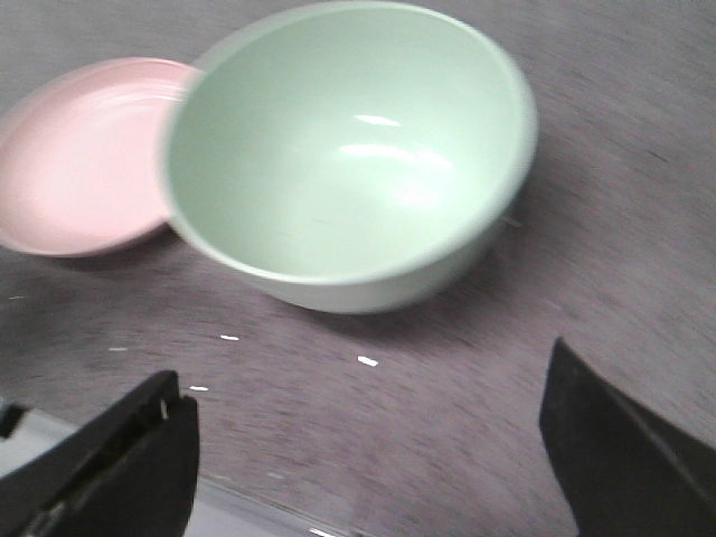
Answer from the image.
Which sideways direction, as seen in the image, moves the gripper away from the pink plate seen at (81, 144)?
Right
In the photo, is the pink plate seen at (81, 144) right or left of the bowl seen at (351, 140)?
Left
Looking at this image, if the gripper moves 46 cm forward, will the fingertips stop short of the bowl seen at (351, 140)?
No
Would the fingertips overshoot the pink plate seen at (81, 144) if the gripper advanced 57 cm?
Yes
